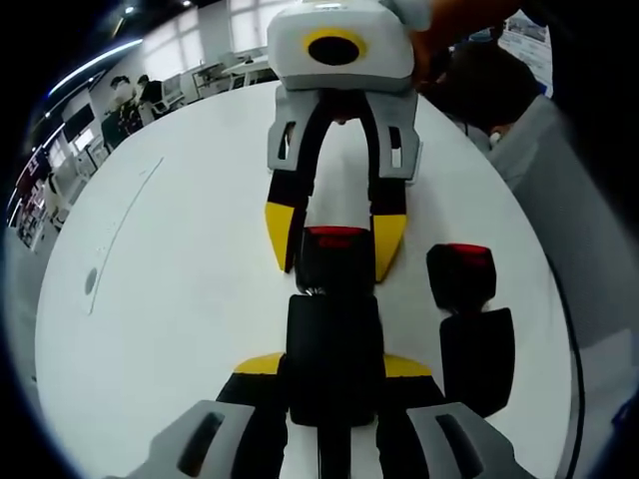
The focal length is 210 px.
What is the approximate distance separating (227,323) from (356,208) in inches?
5.57

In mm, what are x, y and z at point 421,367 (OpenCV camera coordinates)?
(43, 53, 81)

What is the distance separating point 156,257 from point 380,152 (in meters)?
0.215

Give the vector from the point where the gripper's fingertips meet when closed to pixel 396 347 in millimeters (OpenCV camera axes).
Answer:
(41, 3, 9)

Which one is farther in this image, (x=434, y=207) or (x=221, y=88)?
(x=221, y=88)

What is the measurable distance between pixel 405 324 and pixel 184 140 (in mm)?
451

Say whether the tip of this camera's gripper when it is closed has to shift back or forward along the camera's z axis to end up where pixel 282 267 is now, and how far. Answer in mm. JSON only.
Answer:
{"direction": "forward", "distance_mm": 33}

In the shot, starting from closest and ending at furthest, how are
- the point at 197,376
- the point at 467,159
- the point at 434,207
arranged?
the point at 197,376 → the point at 434,207 → the point at 467,159

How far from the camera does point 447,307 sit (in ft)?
0.425

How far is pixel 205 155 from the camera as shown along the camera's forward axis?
9.55 inches

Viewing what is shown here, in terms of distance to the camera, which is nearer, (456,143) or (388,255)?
(388,255)

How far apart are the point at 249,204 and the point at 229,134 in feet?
0.622

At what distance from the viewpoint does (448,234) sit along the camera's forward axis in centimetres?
17.0

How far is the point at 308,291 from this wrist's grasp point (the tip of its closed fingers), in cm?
4.1

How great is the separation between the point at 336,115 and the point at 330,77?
0.053 m

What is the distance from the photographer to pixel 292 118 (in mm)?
114

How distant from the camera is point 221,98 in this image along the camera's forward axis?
44.5cm

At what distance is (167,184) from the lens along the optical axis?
0.215 m

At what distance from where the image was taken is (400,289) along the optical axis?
145mm

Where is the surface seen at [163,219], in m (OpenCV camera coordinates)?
(-0.186, -0.039, 0.182)

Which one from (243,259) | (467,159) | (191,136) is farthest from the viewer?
(191,136)

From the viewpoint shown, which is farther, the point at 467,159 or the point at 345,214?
the point at 467,159

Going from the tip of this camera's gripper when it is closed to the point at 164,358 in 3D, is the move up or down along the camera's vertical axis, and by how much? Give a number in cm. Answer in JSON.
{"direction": "down", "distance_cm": 2.3}

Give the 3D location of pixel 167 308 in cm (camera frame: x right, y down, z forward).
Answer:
(-13.3, 4.5, 13.2)

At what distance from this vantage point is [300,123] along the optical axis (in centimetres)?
11.5

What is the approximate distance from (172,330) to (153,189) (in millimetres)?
218

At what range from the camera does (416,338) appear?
0.127m
